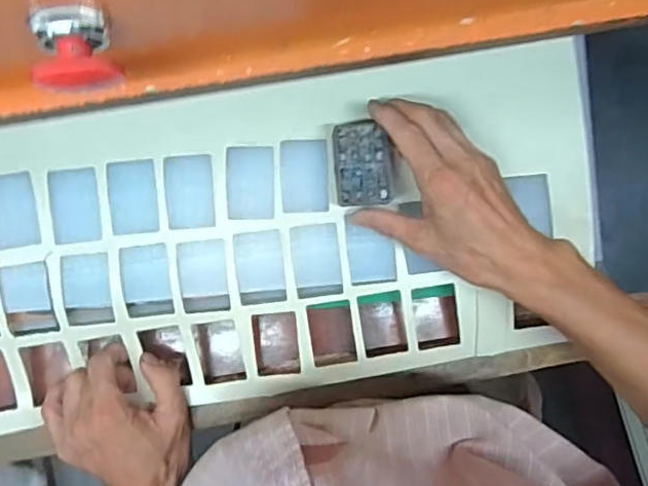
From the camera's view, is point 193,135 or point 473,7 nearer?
point 473,7

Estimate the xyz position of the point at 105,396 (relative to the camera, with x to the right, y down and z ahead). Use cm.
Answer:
(-16.7, 11.6, 47.5)

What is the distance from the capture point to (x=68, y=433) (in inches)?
19.24

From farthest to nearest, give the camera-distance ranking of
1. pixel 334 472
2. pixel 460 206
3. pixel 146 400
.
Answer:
1. pixel 146 400
2. pixel 460 206
3. pixel 334 472

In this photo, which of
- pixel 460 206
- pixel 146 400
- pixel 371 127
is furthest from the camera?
pixel 146 400

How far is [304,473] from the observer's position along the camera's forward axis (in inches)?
13.23

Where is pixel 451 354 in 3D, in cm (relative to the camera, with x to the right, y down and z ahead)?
(10.6, 9.3, 51.5)

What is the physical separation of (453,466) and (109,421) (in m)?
0.257

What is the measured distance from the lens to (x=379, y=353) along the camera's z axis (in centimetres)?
51.3

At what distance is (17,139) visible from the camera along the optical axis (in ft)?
1.619

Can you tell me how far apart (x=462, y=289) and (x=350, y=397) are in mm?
128

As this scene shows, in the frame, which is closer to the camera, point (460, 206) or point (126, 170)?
point (460, 206)

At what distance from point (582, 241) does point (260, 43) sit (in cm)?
31.6

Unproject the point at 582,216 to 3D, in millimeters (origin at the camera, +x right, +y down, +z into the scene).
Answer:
(214, -22, 507)

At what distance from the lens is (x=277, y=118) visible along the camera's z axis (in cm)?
49.5

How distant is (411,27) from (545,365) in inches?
12.83

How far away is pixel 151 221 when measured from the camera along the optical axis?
0.498 metres

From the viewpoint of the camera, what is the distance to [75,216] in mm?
498

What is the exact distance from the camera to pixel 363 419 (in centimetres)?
43.5

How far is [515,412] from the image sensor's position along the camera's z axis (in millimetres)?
442

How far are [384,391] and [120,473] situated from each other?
0.219 metres

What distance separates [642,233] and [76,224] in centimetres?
48.5

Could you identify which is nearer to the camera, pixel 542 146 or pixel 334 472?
pixel 334 472
